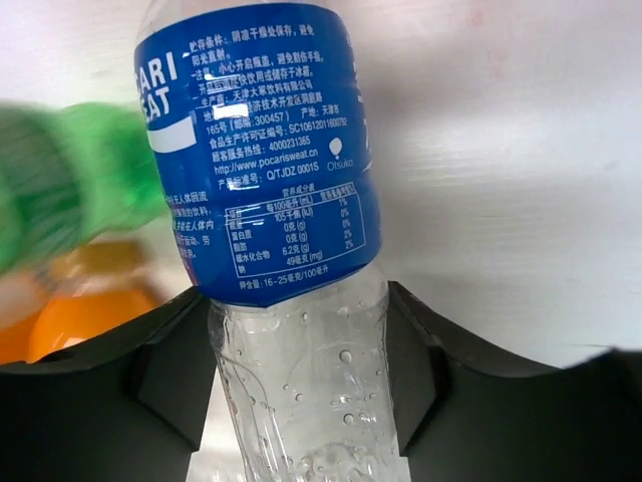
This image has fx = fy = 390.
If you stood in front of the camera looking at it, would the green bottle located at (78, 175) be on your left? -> No.
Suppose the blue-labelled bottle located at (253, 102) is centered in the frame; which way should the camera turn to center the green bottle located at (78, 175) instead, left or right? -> Left.
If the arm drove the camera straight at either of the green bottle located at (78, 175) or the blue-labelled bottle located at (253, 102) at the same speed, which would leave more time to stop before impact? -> The green bottle.
